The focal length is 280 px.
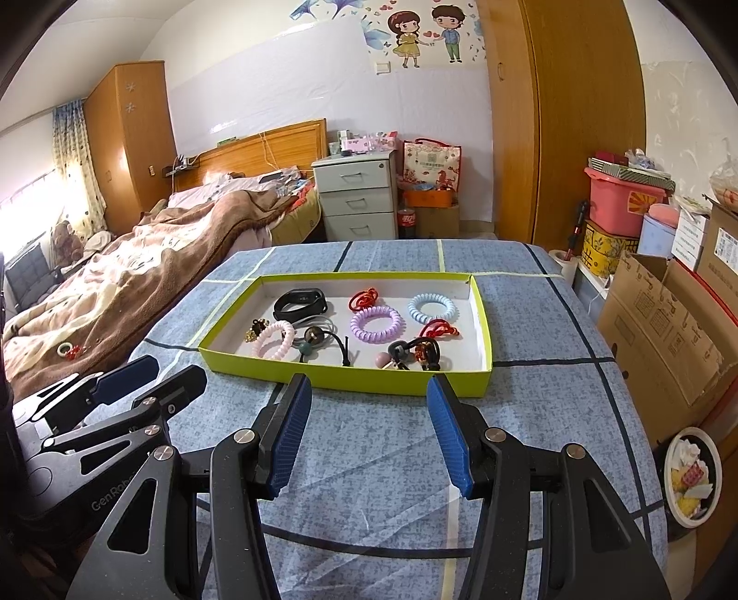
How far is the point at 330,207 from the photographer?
1.43m

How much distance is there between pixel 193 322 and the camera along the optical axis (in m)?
0.35

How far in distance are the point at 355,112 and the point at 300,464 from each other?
1.89m

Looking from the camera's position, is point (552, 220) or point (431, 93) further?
point (431, 93)

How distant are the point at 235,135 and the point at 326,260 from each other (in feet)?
6.46

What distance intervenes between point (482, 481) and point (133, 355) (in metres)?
0.42

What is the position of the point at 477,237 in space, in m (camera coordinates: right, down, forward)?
(0.714, -0.467, 1.702)

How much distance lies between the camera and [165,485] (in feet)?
0.16

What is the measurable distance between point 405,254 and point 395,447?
311mm

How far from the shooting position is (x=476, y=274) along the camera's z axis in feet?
1.22

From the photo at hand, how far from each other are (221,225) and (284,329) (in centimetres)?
73.6

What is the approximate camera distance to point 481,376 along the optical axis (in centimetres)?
19.8

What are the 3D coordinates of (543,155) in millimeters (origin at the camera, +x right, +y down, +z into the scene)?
(639, -562, 773)

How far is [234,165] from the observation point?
173.2cm

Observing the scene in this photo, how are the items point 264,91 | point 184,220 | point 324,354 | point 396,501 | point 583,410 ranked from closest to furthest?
1. point 396,501
2. point 583,410
3. point 324,354
4. point 184,220
5. point 264,91

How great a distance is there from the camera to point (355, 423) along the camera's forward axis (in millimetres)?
210

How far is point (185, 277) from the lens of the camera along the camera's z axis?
26.40 inches

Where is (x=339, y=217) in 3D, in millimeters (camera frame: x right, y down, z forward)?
(-150, -494, 1454)

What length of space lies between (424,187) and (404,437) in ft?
5.25

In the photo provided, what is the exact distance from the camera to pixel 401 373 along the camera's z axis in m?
0.21

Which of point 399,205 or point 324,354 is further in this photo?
point 399,205

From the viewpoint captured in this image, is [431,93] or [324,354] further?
[431,93]

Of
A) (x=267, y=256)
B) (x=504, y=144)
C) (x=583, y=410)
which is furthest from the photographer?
(x=504, y=144)
